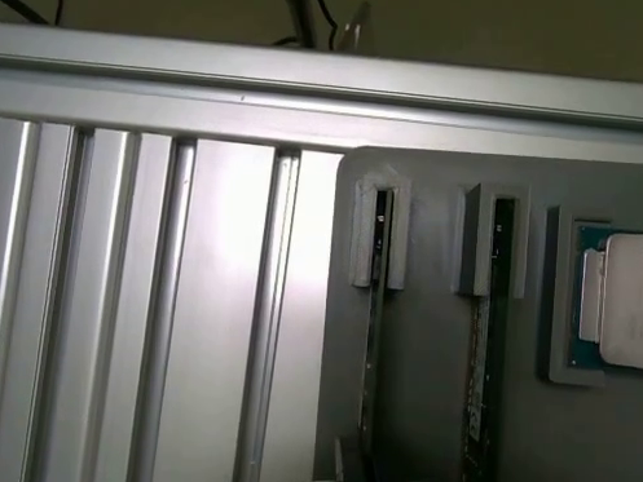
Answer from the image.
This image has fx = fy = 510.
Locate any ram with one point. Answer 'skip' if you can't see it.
x=374, y=322
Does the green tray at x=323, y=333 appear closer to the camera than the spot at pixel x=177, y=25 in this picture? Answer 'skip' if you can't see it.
skip
